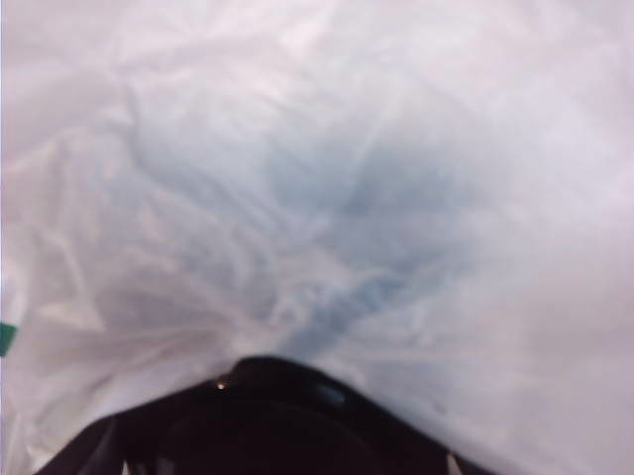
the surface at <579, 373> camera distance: 0.136 meters.
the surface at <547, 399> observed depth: 0.142 meters.
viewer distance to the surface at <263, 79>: 0.186 meters.
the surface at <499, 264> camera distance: 0.150 meters.
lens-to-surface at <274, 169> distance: 0.182 meters.
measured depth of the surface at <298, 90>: 0.181 meters.
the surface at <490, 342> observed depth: 0.151 meters.
